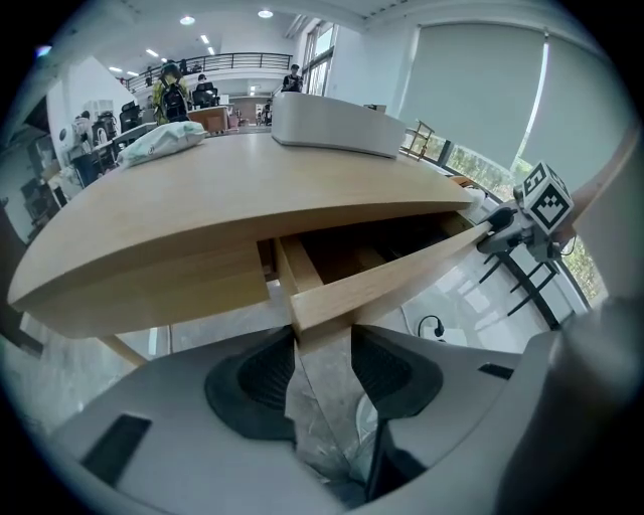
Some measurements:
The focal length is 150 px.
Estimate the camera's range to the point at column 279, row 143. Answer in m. 0.227
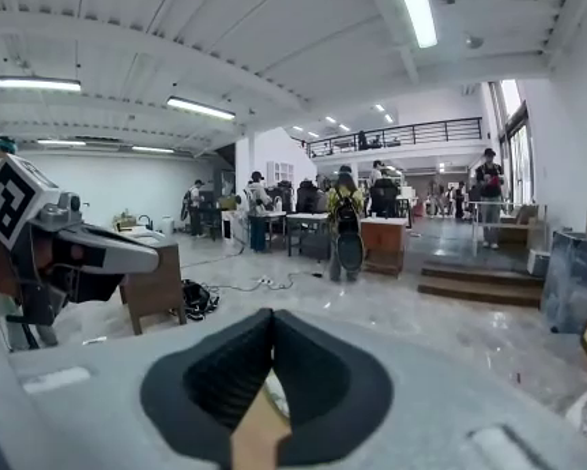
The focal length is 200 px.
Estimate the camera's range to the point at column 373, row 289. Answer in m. 2.467
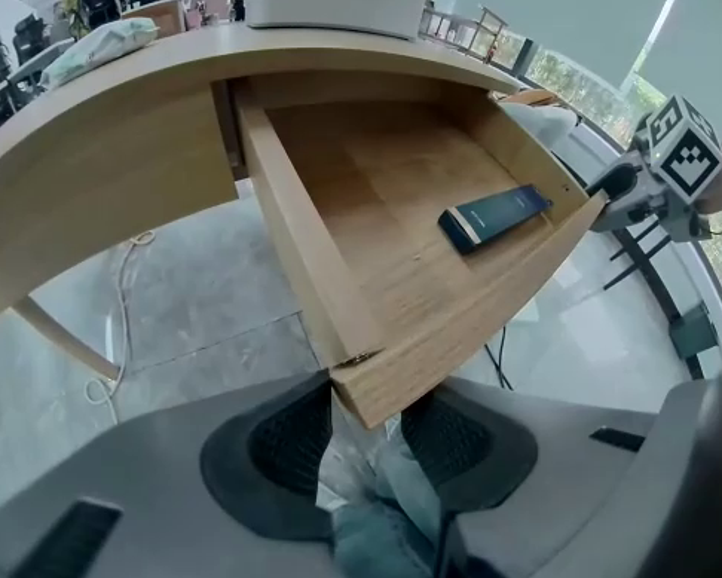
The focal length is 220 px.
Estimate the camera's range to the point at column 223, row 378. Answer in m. 0.389
